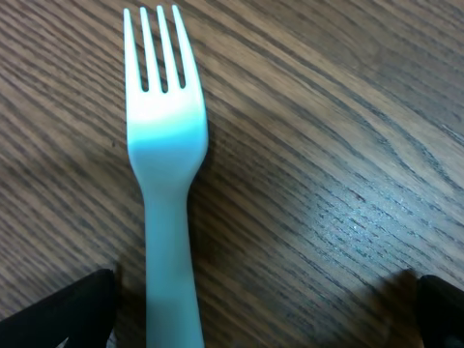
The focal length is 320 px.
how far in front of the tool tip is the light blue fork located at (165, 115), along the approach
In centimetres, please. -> approximately 2.5 centimetres
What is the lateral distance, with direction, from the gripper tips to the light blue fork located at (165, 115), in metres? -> left by 0.031 metres
